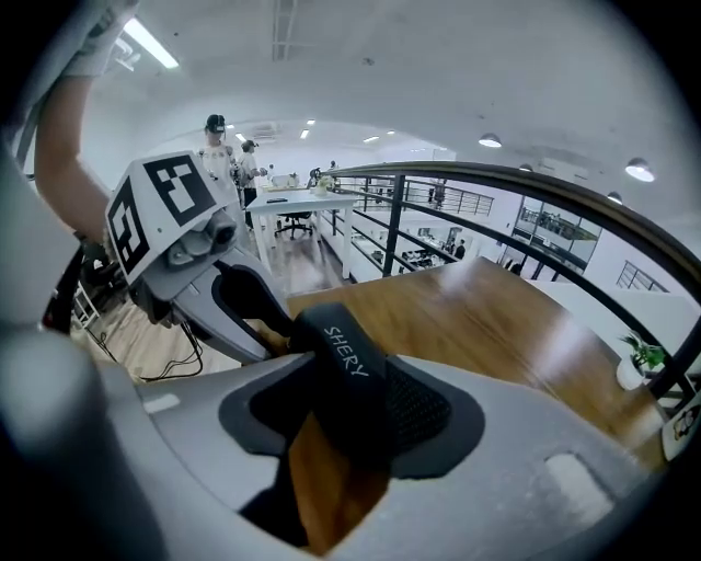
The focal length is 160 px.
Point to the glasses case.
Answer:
(345, 374)

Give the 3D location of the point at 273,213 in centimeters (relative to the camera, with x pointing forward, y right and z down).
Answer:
(102.1, -53.3, -41.5)

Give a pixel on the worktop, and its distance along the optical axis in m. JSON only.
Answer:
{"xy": [493, 317], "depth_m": 0.210}

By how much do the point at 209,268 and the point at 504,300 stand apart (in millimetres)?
434

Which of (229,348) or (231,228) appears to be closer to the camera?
(229,348)

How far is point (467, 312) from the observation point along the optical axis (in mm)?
221

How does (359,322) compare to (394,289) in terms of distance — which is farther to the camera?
(394,289)

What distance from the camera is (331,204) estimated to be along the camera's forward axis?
1142 mm

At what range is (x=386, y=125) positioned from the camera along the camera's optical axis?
2943 mm

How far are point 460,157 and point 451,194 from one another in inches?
46.72

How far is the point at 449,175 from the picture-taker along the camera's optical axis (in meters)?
0.57

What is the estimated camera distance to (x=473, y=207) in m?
4.57

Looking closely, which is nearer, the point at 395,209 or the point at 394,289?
the point at 394,289

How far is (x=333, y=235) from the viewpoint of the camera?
8.059 ft

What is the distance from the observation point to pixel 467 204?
4.54 m

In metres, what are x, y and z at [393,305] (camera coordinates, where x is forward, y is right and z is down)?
(0.234, 0.061, 0.045)

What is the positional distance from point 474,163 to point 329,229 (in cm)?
242.5

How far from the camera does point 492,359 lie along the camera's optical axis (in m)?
0.15

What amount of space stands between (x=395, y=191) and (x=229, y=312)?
3.226 feet
